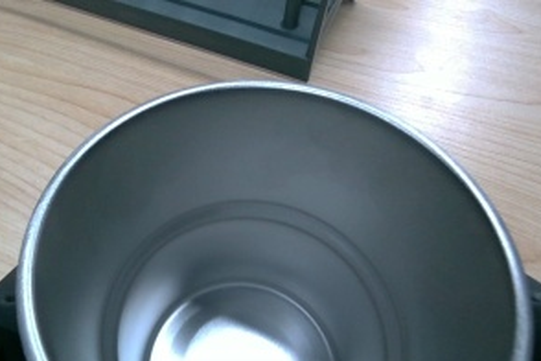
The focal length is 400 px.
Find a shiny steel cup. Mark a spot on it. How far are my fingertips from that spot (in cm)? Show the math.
Where the fingertips would meet: pixel (248, 244), depth ≈ 11.2 cm
Shiny steel cup: pixel (273, 284), depth ≈ 10.8 cm
Ahead = object depth - fingertip depth = 10.8 - 11.2 = -0.4 cm
Right of the fingertips ≈ 0.6 cm
Down from the fingertips ≈ 1.1 cm
Straight-line distance = √(ahead² + right² + down²) = √((-0.4)² + 0.6² + 1.1²) = 1.3 cm
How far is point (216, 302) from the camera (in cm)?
11.0
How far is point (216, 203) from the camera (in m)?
0.092
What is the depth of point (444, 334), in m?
0.070
